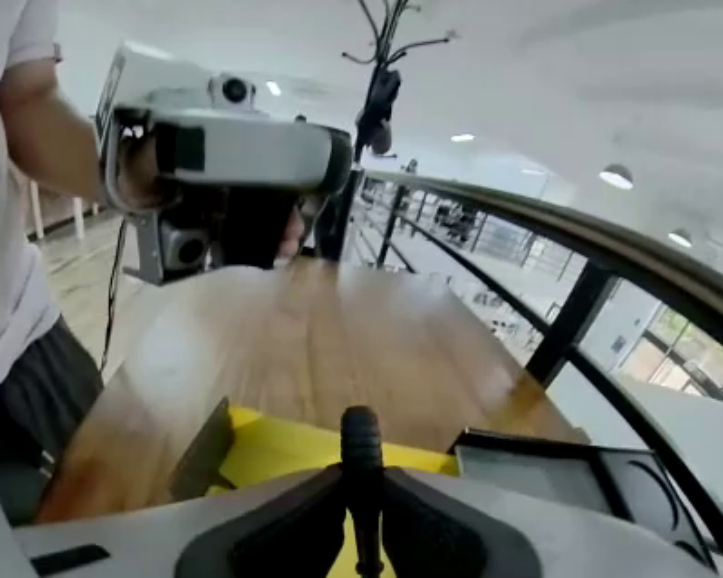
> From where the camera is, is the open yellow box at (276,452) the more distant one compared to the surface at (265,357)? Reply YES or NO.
NO
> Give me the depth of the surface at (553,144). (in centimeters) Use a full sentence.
The surface at (553,144) is at a depth of 493.4 centimeters.
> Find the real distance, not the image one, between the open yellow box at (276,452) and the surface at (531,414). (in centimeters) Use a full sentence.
As the crow flies, the open yellow box at (276,452) to the surface at (531,414) is 33.3 centimeters.
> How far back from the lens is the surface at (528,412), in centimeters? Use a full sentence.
The distance from the camera to the surface at (528,412) is 31.8 centimeters.
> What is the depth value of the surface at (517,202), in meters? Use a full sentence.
Looking through the camera, the surface at (517,202) is about 0.605 meters away.
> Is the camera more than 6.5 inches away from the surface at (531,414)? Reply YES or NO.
YES
